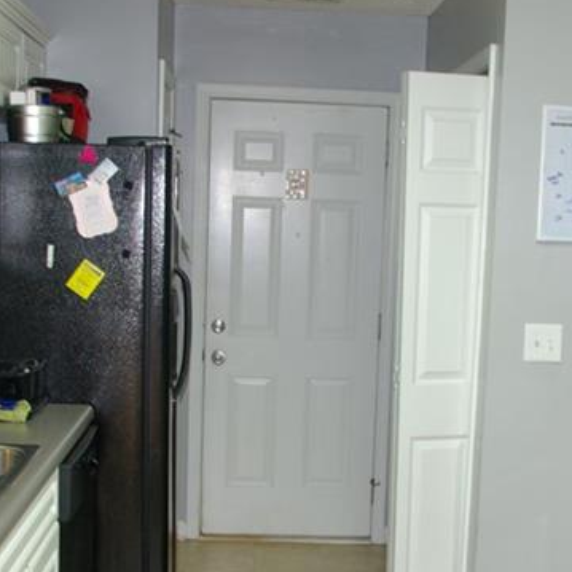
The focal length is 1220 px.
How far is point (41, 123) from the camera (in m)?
3.92
